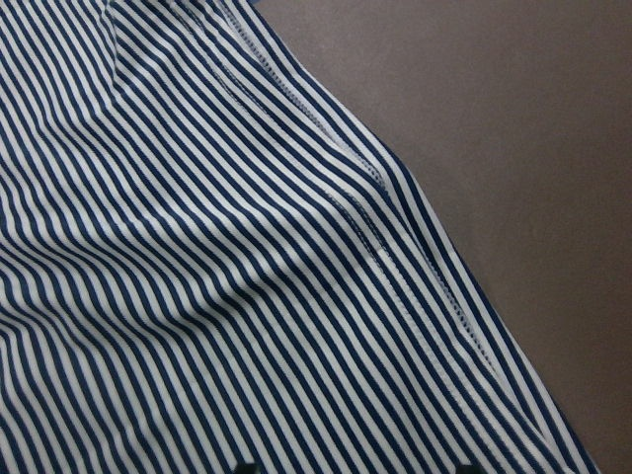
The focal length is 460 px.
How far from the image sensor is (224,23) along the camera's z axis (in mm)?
255

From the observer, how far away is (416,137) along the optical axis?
22.9cm

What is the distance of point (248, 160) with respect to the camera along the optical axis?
0.764 feet

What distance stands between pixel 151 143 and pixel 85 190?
4.1cm

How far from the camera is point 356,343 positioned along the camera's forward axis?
20.3 centimetres

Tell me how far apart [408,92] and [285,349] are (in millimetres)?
143

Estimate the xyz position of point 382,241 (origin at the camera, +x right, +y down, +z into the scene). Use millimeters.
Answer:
(31, 3, 214)

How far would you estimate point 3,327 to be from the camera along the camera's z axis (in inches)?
8.85

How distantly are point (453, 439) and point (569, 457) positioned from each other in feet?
0.146

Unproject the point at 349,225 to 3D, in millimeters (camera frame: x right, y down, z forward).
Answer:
(15, -5, 213)

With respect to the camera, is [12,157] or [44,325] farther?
[12,157]

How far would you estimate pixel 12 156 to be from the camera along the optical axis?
0.816 feet

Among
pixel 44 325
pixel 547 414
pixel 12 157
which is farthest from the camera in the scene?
pixel 12 157

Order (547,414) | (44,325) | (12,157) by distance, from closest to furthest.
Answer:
(547,414), (44,325), (12,157)

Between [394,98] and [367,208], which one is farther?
[394,98]

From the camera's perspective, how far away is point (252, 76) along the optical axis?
0.793ft

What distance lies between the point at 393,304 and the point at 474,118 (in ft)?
0.337

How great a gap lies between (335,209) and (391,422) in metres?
0.096

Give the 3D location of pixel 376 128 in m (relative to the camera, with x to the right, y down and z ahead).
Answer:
(0.030, -0.054, 0.232)

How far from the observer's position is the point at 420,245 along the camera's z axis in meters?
0.213

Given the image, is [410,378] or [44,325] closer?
[410,378]

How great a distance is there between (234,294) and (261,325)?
19mm

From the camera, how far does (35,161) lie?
24.6 centimetres
